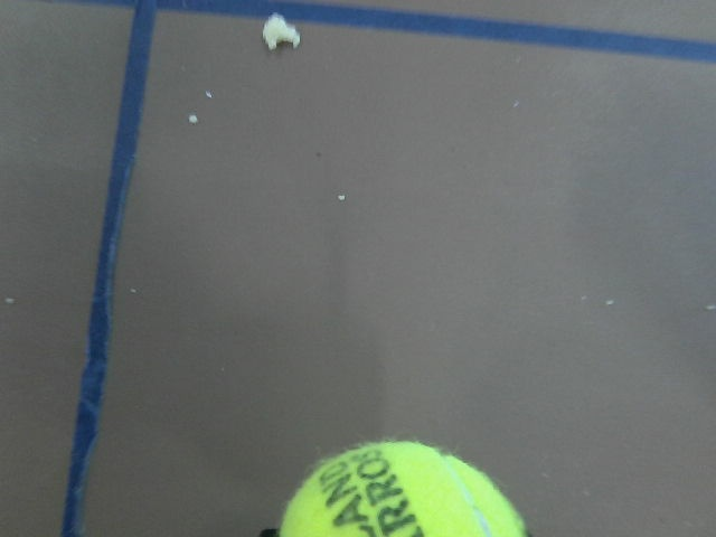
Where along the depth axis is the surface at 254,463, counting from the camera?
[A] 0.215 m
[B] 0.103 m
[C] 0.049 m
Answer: [A] 0.215 m
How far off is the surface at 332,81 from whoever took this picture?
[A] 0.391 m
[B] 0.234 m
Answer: [B] 0.234 m
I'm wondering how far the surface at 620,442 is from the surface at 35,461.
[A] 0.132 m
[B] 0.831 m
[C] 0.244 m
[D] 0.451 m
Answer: [C] 0.244 m
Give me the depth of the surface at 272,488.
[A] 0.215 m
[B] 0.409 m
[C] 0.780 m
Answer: [A] 0.215 m
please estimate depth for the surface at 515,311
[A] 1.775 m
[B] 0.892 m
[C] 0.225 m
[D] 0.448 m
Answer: [C] 0.225 m
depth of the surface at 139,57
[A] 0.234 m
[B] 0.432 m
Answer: [A] 0.234 m
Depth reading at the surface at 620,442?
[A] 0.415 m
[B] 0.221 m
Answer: [B] 0.221 m
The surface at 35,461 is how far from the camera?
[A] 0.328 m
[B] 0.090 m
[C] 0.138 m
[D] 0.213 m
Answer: [D] 0.213 m
